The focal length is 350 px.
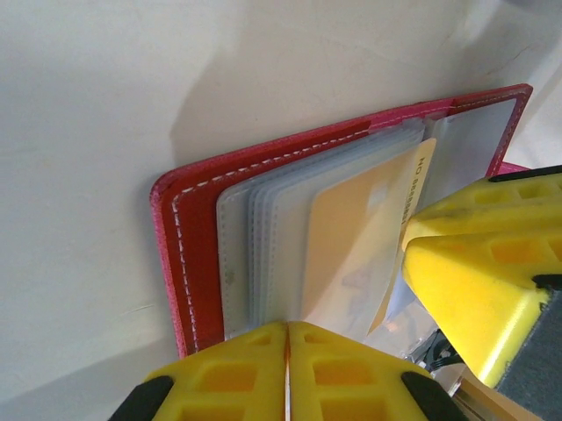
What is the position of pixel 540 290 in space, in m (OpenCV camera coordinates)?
(0.057, 0.018, 0.076)

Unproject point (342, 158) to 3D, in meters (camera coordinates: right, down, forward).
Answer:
(0.014, -0.012, 0.081)

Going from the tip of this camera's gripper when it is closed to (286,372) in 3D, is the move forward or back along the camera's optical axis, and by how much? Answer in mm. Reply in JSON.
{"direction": "back", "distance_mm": 24}

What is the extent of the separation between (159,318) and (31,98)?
0.171 ft

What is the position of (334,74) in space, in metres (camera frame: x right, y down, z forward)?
(0.012, -0.031, 0.078)

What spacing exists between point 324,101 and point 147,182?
0.143ft

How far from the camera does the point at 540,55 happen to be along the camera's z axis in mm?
158

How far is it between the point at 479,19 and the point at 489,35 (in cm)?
1.2

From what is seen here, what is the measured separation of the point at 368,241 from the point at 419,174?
0.091 ft

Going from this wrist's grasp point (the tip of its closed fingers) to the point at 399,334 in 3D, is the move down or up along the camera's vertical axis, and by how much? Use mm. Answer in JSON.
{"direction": "down", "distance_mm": 49}

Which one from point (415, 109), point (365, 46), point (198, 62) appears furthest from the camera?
point (415, 109)

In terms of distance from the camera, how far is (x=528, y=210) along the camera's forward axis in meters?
0.11

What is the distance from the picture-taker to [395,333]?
22.4 cm

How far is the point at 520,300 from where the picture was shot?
78mm

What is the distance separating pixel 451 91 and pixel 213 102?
0.306 feet

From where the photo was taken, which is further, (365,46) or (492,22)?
(492,22)

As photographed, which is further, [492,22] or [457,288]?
[492,22]

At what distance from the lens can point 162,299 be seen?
7.6 centimetres

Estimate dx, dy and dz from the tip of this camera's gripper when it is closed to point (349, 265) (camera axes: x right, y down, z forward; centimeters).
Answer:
(1.9, -1.8, 1.0)

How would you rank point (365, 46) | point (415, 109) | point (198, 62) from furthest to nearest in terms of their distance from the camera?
point (415, 109) → point (365, 46) → point (198, 62)

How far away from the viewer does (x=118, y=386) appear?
8.0cm

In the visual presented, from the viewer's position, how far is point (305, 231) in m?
0.08

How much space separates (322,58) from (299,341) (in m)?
0.06

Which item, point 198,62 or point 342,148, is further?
point 342,148

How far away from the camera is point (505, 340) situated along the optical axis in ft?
0.27

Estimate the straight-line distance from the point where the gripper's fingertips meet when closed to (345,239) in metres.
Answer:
0.03

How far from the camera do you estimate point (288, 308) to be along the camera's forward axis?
9.1 centimetres
